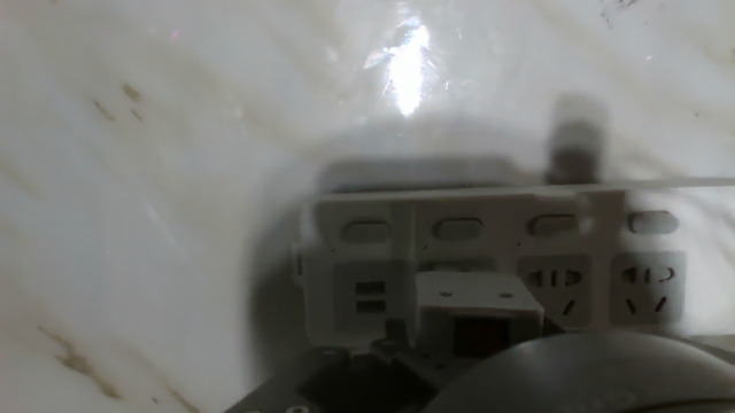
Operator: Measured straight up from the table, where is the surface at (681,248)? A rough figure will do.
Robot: It's 0.03m up.
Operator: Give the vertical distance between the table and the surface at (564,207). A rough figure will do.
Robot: Its height is 0.03m.
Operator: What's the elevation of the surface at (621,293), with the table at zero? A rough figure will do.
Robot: Its height is 0.03m.
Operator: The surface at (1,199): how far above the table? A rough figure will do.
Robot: Its height is 0.00m.
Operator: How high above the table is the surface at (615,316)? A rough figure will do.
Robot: Its height is 0.03m.
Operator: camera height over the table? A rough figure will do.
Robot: The camera is at 0.26m.
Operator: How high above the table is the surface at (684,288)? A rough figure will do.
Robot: It's 0.03m up.
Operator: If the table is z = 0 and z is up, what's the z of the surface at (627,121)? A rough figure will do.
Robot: Its height is 0.00m.
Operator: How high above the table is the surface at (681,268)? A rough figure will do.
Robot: Its height is 0.03m.
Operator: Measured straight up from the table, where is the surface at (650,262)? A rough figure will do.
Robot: It's 0.03m up.
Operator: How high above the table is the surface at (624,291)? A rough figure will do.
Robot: It's 0.03m up.
